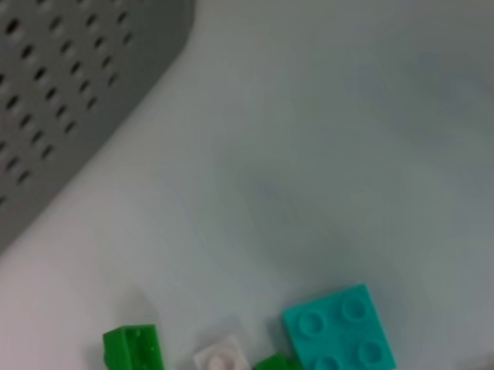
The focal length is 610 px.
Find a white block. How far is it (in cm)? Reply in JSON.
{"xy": [223, 366], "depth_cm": 20.1}
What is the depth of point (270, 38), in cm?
24.2
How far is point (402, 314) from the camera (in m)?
0.221
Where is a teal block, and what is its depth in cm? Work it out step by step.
Position in the image: (335, 332)
Edge pixels: (296, 355), (381, 323)
Size in pixels = √((381 - 296)² + (355 - 323)²) = 91 px
Actual size ≈ 3.1 cm
Distance = focal length × actual size / size in pixels = 610 × 3.1 / 91 = 20.8 cm
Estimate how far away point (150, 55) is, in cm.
20.6
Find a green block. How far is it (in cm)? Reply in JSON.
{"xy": [133, 356], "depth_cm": 19.8}
